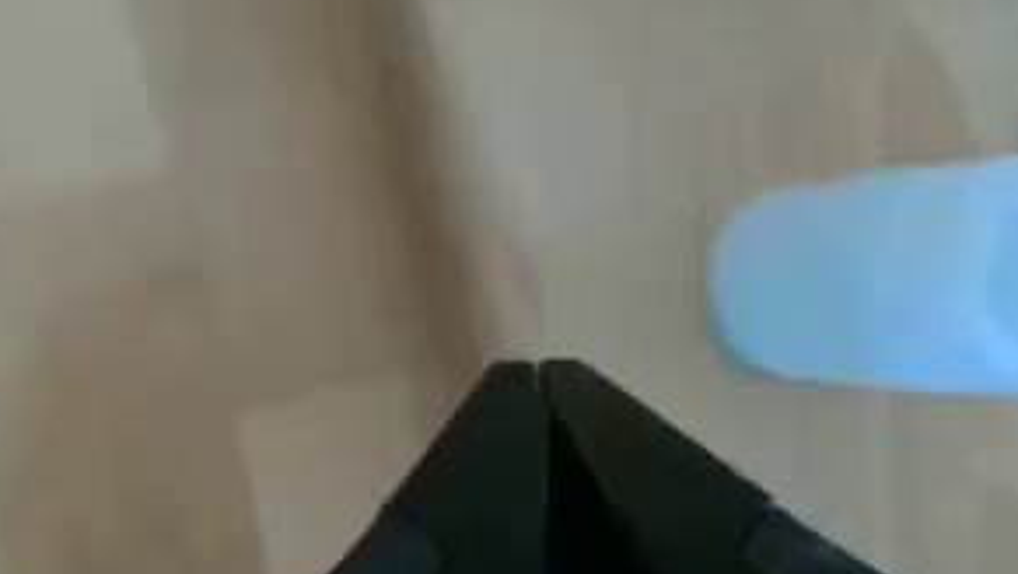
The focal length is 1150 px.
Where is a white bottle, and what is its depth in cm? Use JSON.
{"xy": [904, 278], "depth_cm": 15.8}
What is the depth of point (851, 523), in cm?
20.5
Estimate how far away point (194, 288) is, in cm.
22.0
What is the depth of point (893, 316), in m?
0.160
